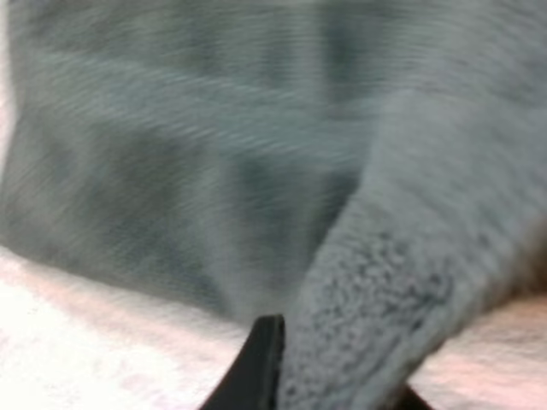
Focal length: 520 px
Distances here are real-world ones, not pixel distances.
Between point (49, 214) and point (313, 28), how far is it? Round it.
about 11 cm

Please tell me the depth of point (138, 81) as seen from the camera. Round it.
about 16 cm

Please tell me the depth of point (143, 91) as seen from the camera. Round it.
about 16 cm

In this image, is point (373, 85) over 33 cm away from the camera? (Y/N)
N

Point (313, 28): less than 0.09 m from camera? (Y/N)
N

